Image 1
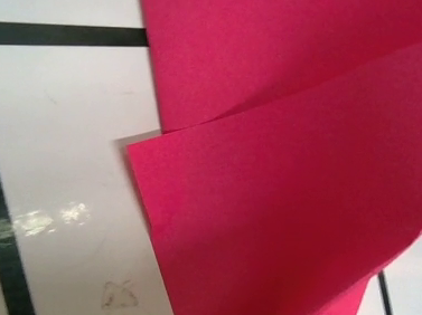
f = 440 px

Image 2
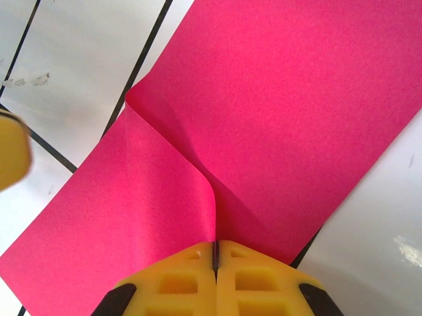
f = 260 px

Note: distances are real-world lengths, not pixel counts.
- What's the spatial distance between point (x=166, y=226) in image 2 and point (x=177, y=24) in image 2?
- Roughly 87 millimetres.
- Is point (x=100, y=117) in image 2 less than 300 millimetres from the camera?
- Yes.
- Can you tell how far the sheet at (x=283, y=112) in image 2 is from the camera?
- I'd say 92 millimetres.
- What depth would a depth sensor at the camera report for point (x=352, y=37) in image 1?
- 98 millimetres.
